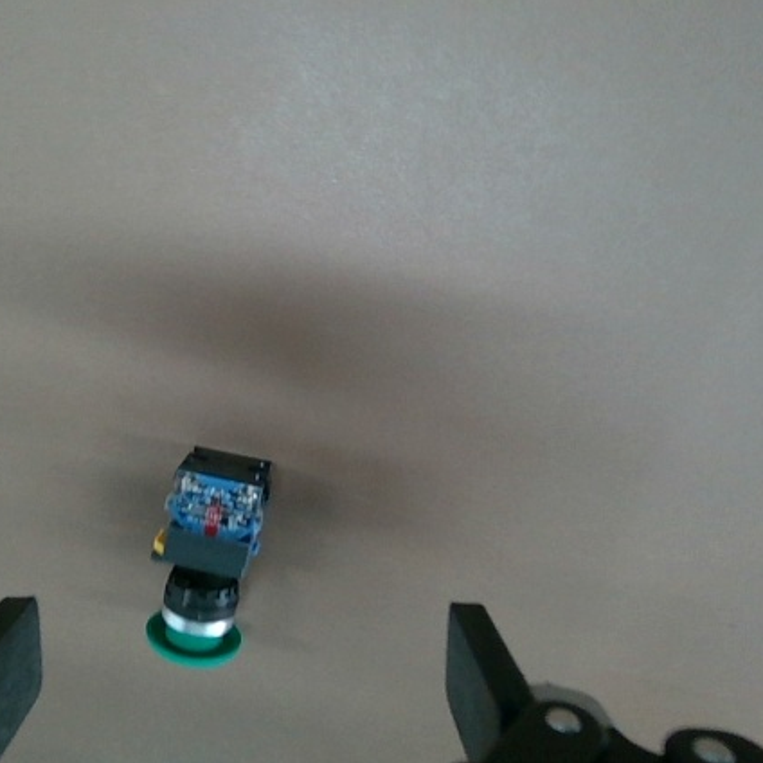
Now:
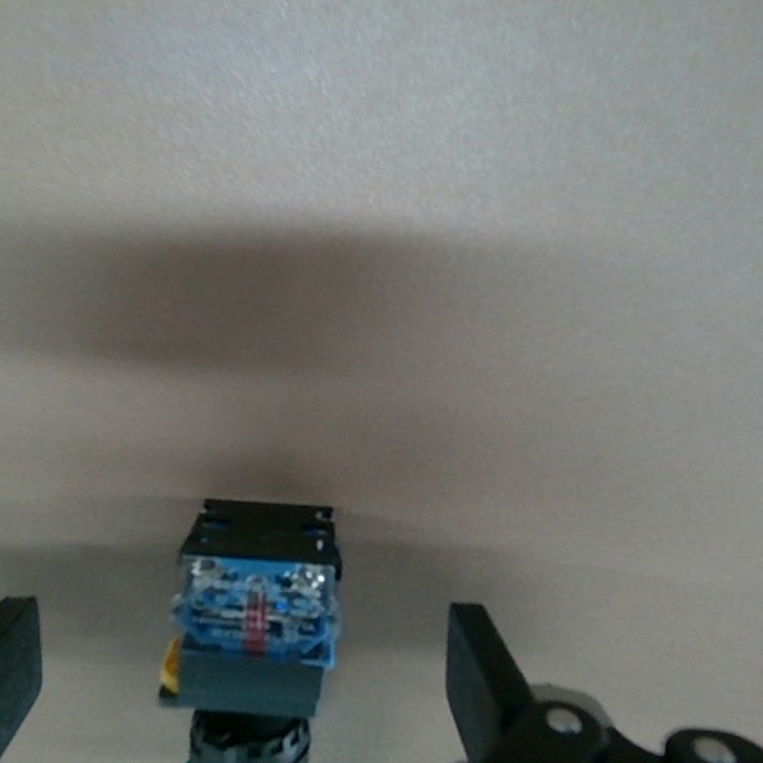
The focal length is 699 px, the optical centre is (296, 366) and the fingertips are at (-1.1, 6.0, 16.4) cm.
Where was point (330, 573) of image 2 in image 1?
[260, 493]
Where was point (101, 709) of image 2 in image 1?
[110, 572]
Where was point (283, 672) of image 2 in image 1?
[225, 548]
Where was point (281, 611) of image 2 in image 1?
[229, 511]
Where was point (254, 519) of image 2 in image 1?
[222, 459]
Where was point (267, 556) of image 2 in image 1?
[226, 477]
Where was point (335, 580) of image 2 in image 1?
[263, 499]
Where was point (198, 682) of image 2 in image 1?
[176, 549]
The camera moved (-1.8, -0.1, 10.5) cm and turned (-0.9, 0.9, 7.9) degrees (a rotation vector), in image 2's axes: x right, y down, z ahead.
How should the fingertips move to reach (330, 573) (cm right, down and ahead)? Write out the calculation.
Same point in image 1: (260, 493)
Lens distortion: small
With the camera's turn undone = (260, 493) rotated by (0.9, -0.9, -7.9) degrees = (266, 486)
Shift in y = 486 - 573 = -87 px
Pixels from centre = 486 - 366 = 120 px
Depth = (focal length · move down - pixels from centre · move ahead) / shift = (699 · (-0.1) - 120 · 10.5) / (-87) = (-69.9 - 1260) / (-87) = -1329.9 / (-87) = 15.3 cm
Right of the camera = (x - centre x) · depth / focal length = (330 - 296) · 15.3 / 699 = 0.7 cm
Down from the camera = (y - centre y) · depth / focal length = (573 - 366) · 15.3 / 699 = 4.5 cm
Offset = (right, down, depth) - fingertips = (0.7, 4.5, 15.3) - (-1.1, 6.0, 16.4) = (1.8, -1.5, -1.1) cm
If I closed now, would that point be between the fingertips? maybe
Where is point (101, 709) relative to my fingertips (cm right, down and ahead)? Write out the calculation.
Same point in image 1: (110, 572)
Lens distortion: small
With the camera's turn undone = (110, 572) rotated by (0.9, -0.9, -7.9) degrees = (129, 585)
Shift in y = 585 - 709 = -124 px
Pixels from centre = 585 - 366 = 219 px
Depth = (focal length · move down - pixels from centre · move ahead) / shift = (699 · (-0.1) - 219 · 10.5) / (-124) = (-69.9 - 2299.5) / (-124) = -2369.4 / (-124) = 19.1 cm
Right of the camera = (x - centre x) · depth / focal length = (101 - 296) · 19.1 / 699 = -5.3 cm
Down from the camera = (y - centre y) · depth / focal length = (709 - 366) · 19.1 / 699 = 9.4 cm
Offset = (right, down, depth) - fingertips = (-5.3, 9.4, 19.1) - (-1.1, 6.0, 16.4) = (-4.2, 3.4, 2.7) cm
If I closed now, would that point be between the fingertips? no
